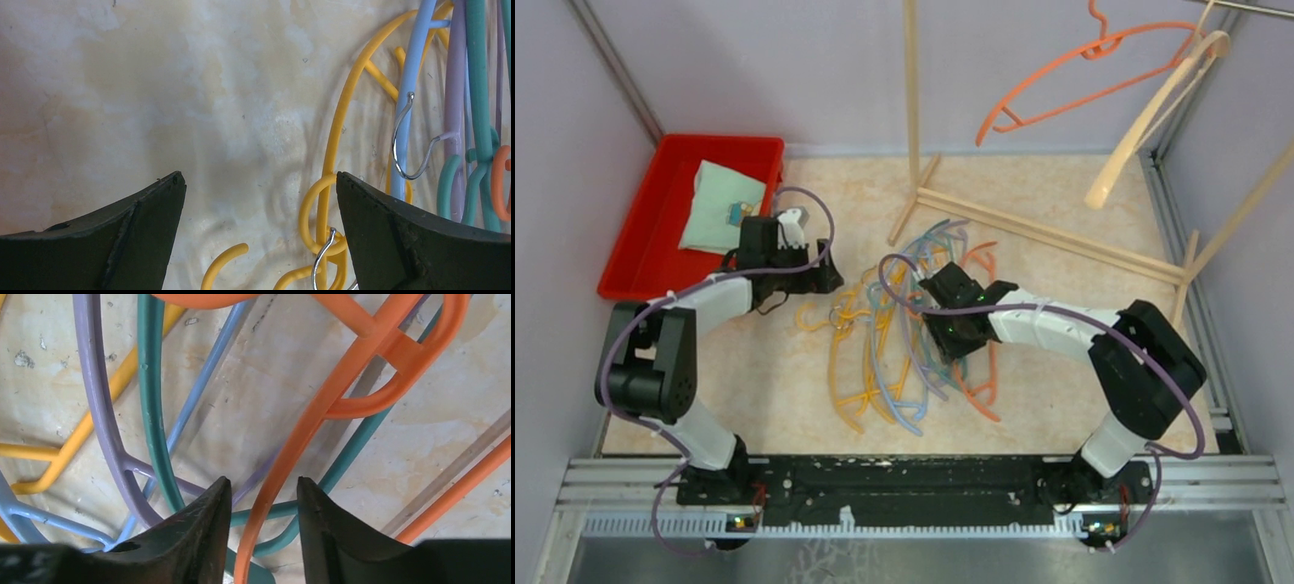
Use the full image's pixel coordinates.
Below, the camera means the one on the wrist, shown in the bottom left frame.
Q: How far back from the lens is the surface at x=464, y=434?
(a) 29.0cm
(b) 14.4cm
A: b
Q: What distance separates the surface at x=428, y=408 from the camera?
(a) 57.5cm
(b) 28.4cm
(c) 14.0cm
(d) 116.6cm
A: c
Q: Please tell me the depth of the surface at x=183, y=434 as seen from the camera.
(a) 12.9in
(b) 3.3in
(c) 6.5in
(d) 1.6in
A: c
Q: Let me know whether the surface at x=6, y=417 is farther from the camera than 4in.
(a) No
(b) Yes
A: b
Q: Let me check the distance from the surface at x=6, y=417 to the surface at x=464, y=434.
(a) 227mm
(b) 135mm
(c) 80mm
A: a
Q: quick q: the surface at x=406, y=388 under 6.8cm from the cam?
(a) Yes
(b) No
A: b
